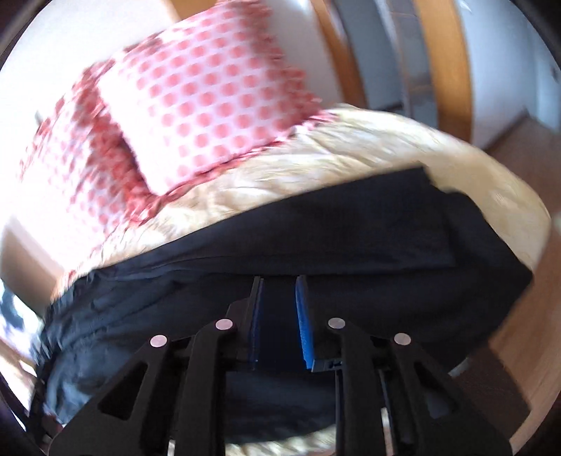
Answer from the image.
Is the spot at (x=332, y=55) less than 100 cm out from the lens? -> Yes
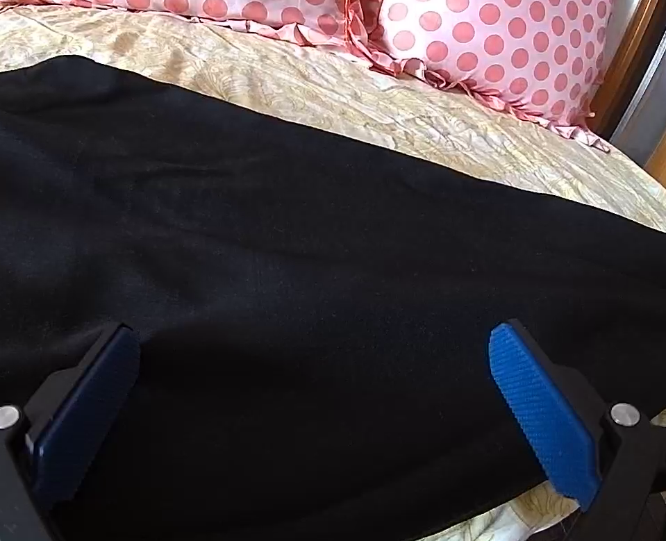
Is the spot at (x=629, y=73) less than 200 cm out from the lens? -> Yes
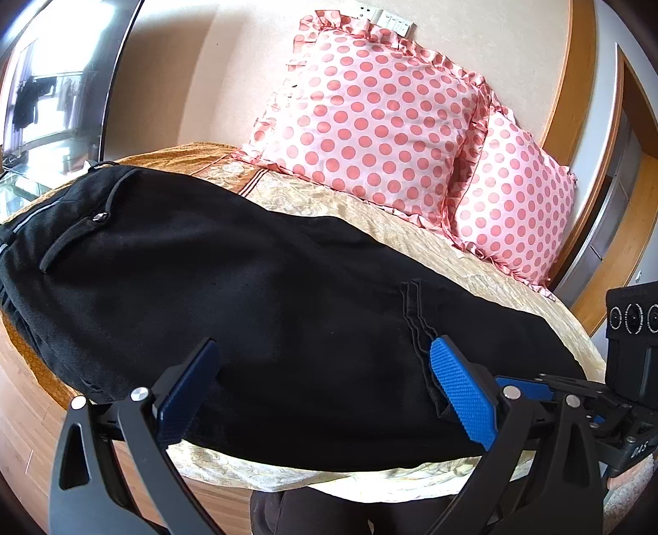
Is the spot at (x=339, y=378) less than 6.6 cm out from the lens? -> No
